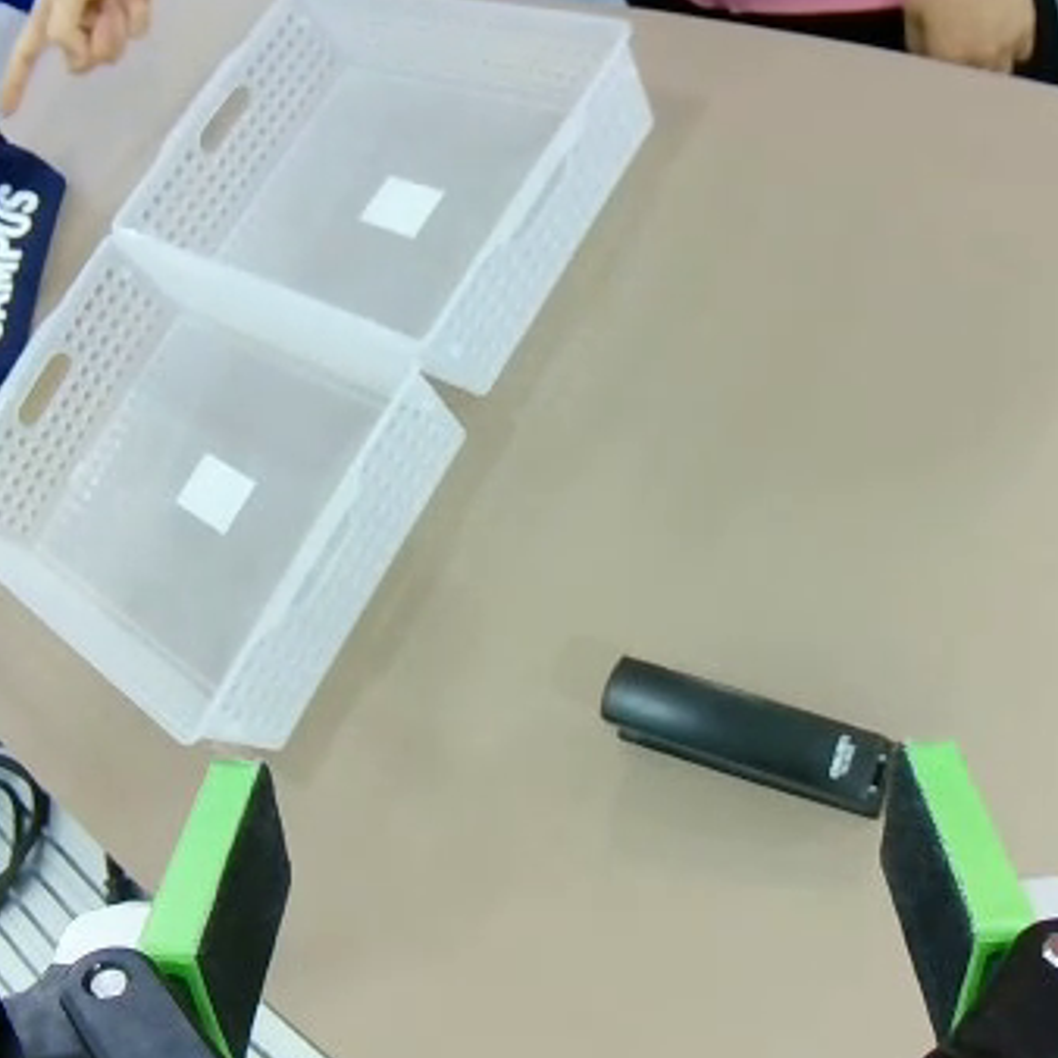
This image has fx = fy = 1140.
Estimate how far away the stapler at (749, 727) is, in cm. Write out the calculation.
Actual size ≈ 3.2 cm
Endpoints: (735, 774), (759, 696)
Size in the image = sqrt((759 - 735)^2 + (774 - 696)^2) = 82 px
Distance = focal length * actual size / size in the image = 1140 * 3.2 / 82 = 44.5 cm
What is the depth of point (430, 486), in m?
0.581
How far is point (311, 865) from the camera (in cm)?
52.4
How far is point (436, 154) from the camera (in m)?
0.691
